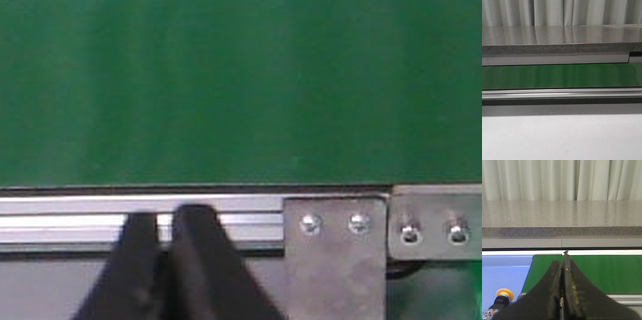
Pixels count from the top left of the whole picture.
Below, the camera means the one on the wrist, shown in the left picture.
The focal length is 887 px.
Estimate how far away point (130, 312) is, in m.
0.086
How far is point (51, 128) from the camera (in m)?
0.333
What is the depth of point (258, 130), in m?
0.321
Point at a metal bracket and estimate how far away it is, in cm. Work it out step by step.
Location: (338, 263)
Edge pixels: (286, 275), (385, 275)
Size in the image = 385 - 286 = 99 px
True size ~ 3.3 cm
Distance = focal length * true size / size in the image = 887 * 3.3 / 99 = 29.6 cm
